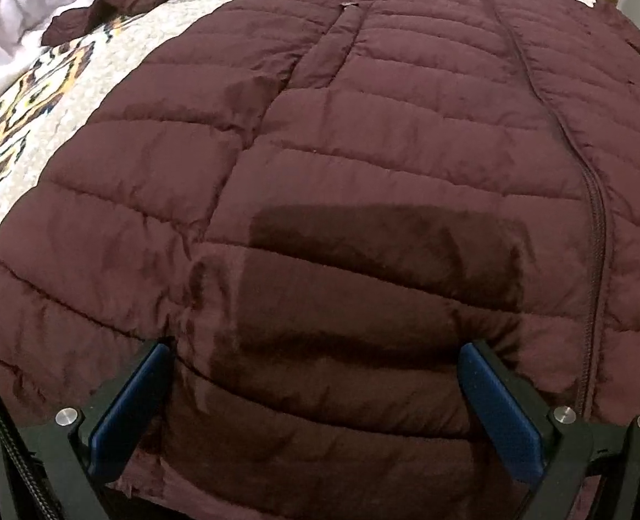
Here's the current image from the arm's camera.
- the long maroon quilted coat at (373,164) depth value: 123 millimeters.
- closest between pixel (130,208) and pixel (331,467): Pixel (331,467).
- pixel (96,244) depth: 109 millimeters.
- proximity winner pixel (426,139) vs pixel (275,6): Pixel (426,139).
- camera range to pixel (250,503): 91 millimeters.
